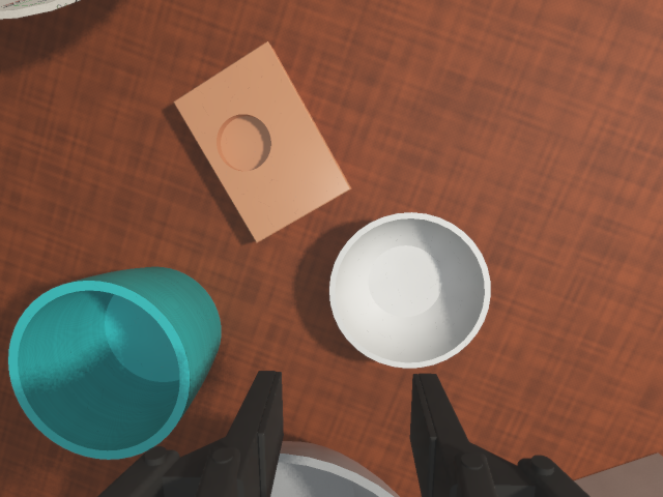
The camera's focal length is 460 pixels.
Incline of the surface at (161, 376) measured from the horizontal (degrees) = 2
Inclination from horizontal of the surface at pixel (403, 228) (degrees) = 57
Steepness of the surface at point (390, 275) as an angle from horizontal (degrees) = 0
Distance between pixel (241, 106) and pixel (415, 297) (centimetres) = 14.2
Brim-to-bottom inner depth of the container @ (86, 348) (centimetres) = 6.3
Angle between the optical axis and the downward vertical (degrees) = 10
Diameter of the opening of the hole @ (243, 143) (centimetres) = 3.0
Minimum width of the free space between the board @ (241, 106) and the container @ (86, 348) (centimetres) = 4.4
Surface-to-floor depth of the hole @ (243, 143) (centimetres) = 0.7
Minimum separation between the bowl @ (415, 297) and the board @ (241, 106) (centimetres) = 2.3
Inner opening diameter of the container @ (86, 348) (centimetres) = 7.9
